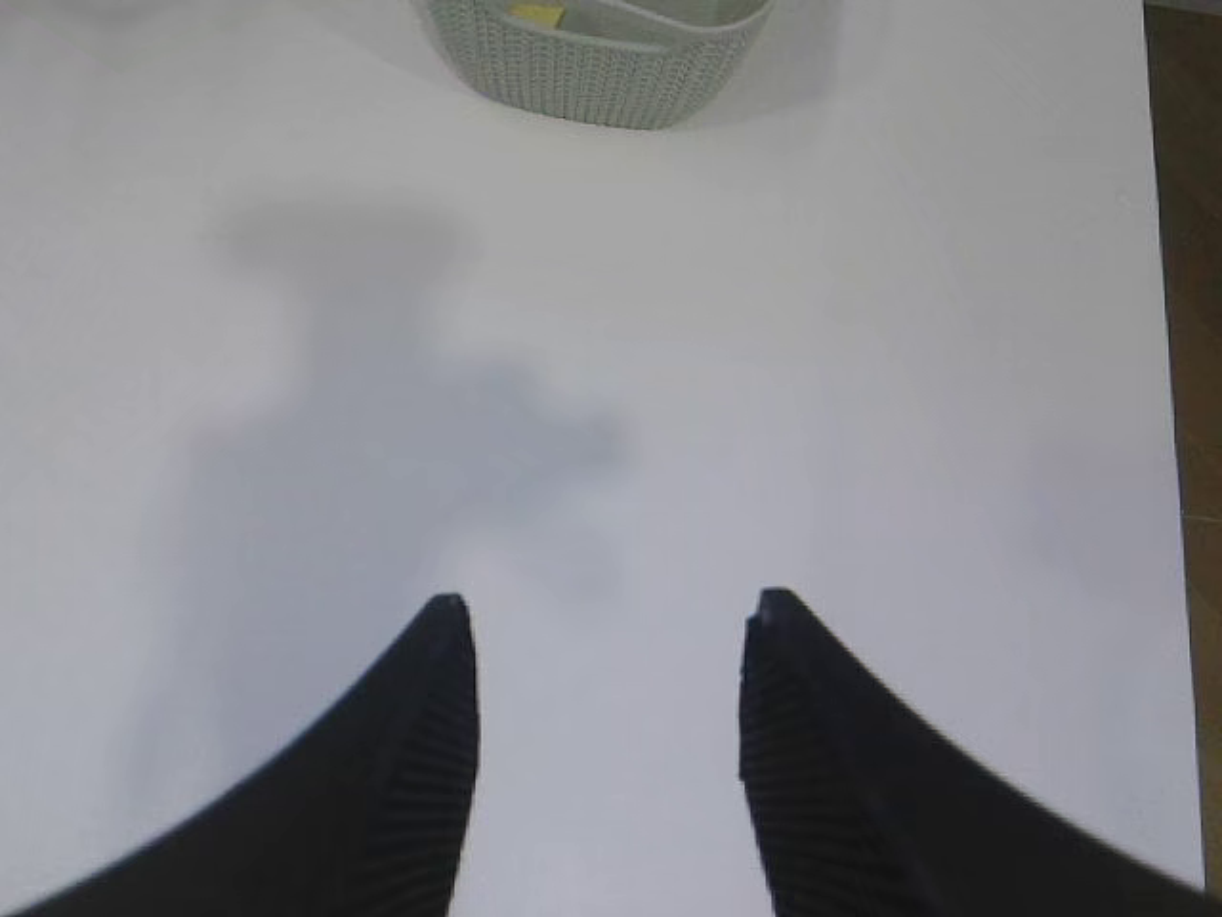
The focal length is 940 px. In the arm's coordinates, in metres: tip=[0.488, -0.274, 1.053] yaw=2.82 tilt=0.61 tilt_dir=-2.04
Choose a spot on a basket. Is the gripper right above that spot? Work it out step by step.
Basket: at (638, 65)
Going straight down, the gripper lands at: (529, 600)
Offset right in the picture ≈ 0.041 m
Offset up in the picture ≈ 0.214 m
Picture right, in the arm's axes = (cos(yaw), sin(yaw)) = (cos(2.82), sin(2.82)) = (-0.949, 0.316)
Picture up, in the arm's axes = (-sin(yaw), cos(yaw)) = (-0.316, -0.949)
Move = offset right × picture right + offset up × picture up = 0.041 × (-0.949, 0.316) + 0.214 × (-0.316, -0.949) = (-0.107, -0.190) m
Goal = tip + move = (0.488, -0.274) + (-0.107, -0.190) = (0.381, -0.464) m
Length of the move = √((-0.107)² + (-0.190)²) = 0.218 m
Lined up (within 0.02 m)? 0.218 ≥ 0.02, so no
